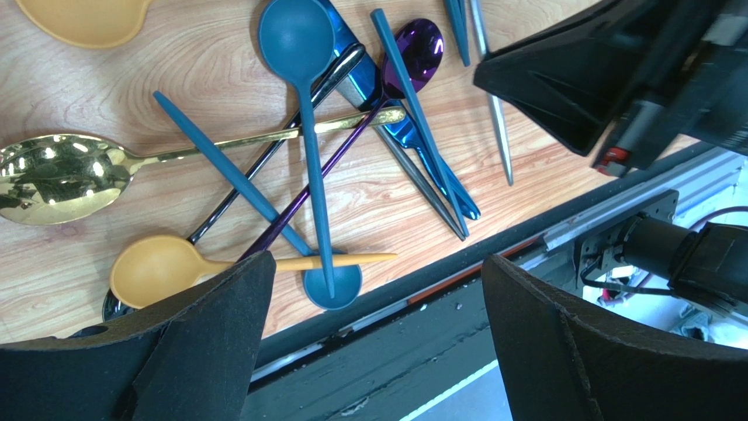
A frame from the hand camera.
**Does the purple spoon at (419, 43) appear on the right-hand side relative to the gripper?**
yes

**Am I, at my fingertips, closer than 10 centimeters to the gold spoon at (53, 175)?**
no

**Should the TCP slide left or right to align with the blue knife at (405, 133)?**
right

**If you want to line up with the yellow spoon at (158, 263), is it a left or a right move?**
left

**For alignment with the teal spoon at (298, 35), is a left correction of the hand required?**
yes

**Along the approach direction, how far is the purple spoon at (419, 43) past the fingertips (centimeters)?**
~15.2 centimeters

